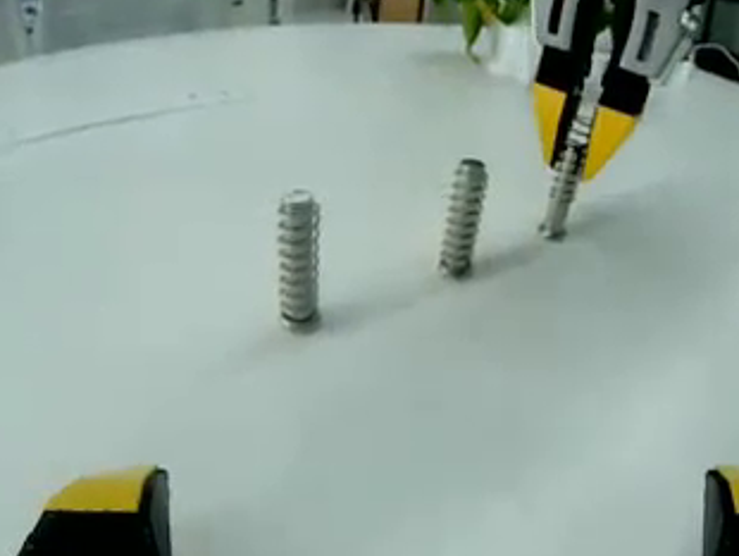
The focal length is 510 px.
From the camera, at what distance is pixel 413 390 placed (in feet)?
0.623

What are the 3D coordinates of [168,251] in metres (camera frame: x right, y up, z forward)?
(-0.110, 0.013, 0.260)

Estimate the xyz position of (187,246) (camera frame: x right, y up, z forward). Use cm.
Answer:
(-10.1, 1.6, 26.6)

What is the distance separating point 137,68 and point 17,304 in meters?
0.586

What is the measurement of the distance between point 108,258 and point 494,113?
0.426m

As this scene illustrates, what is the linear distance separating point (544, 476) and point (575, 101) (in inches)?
7.76

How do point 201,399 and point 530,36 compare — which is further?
point 530,36

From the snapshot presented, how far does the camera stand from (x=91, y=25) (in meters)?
0.876

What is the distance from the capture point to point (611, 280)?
10.16 inches

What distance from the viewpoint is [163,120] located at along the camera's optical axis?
45.0cm

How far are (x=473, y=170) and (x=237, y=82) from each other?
18.14 inches

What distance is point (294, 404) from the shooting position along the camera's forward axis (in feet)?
0.595

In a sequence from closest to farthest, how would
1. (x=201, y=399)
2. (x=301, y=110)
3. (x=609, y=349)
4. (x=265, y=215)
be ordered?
(x=201, y=399) → (x=609, y=349) → (x=265, y=215) → (x=301, y=110)

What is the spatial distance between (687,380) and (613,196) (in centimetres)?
20.2

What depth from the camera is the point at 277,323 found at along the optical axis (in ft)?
0.719

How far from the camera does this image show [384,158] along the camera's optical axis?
1.260 feet

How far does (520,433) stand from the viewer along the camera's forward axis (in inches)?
6.80

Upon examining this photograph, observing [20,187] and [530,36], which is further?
[530,36]

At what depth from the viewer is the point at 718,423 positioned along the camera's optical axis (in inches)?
6.70

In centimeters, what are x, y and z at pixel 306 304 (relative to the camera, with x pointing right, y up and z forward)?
(-2.6, -1.1, 20.5)

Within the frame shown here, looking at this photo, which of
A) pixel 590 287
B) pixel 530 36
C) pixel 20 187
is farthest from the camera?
pixel 530 36

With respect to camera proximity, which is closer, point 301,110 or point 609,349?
point 609,349

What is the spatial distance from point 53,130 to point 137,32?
65.3 centimetres
